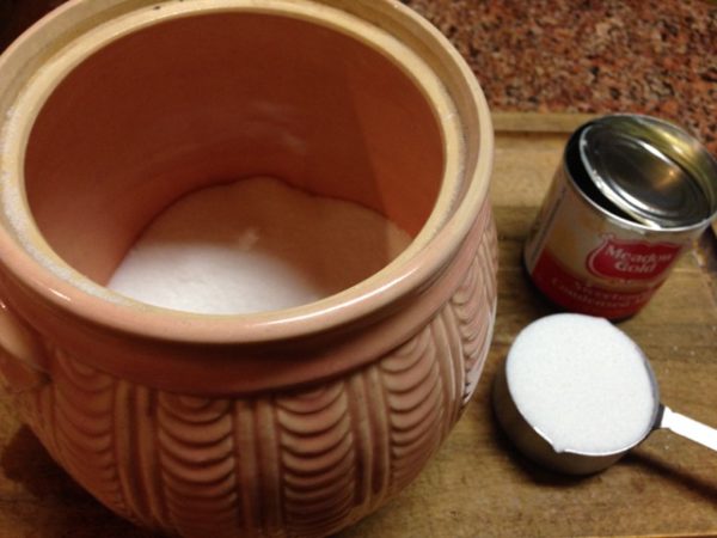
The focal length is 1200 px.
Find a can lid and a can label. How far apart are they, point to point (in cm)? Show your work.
Can lid: at (650, 170), depth ≈ 58.9 cm
Can label: at (594, 256), depth ≈ 56.0 cm
Offset across the image ≈ 5.4 cm
Depth offset = 58.9 - 56.0 = 2.9 cm
Total distance = √(offset across the image² + depth offset²) = √(5.4² + 2.9²) = 6.1 cm
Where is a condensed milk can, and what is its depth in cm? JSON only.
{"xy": [619, 213], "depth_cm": 55.5}
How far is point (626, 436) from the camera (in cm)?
52.6
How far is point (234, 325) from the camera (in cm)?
39.4
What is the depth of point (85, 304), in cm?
39.6
